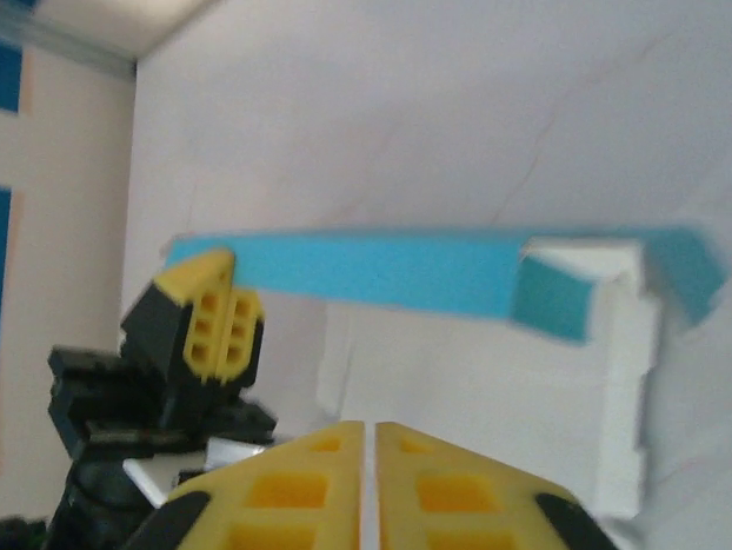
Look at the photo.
farther item, pixel (299, 496) vs pixel (637, 539): pixel (637, 539)
pixel (294, 264) distance from viewpoint (centimeters): 20.7
pixel (30, 293) depth estimate (centimeters): 66.9
